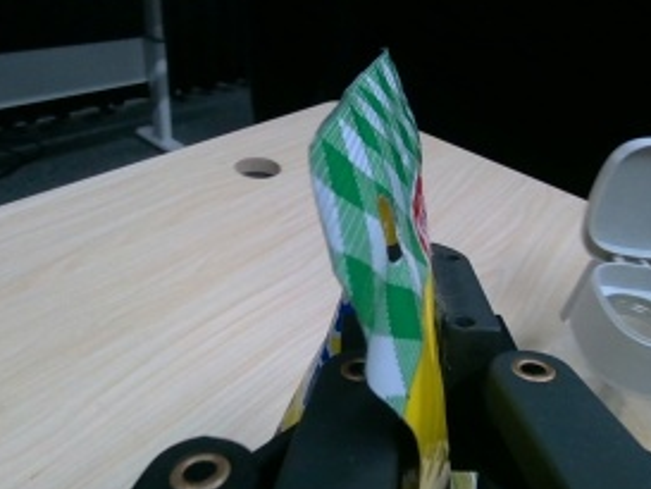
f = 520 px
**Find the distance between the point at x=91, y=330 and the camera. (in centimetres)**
About 36.6 cm.

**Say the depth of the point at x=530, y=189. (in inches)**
About 23.8 in.

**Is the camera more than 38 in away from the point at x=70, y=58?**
Yes.

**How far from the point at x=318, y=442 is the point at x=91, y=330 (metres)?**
About 0.346 m.

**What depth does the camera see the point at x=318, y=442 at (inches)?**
About 2.4 in.

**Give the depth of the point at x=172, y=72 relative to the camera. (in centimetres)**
About 232.9 cm.

